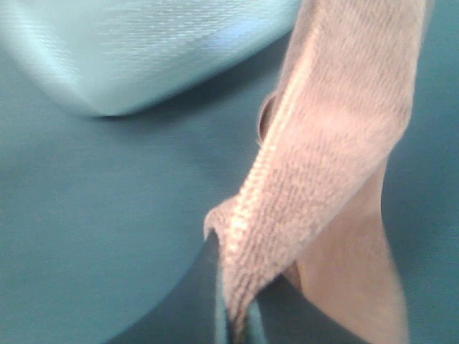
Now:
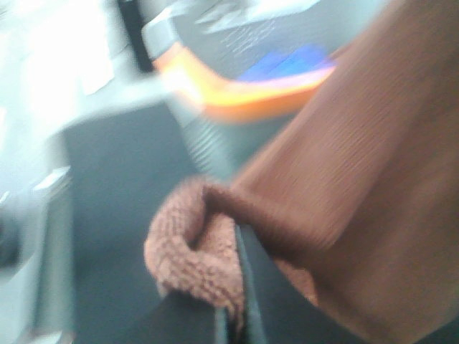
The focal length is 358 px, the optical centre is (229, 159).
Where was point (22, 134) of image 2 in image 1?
out of view
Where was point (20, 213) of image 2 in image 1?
out of view
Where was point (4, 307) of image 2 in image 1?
out of view
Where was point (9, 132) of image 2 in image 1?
out of view
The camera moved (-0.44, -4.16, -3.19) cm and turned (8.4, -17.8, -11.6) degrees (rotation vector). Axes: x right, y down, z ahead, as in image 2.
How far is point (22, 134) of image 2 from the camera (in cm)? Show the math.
In image 1: out of view, so can't triangulate
Estimated depth ≈ 47.7 cm
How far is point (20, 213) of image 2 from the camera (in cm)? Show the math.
In image 1: out of view, so can't triangulate
Estimated depth ≈ 39.9 cm
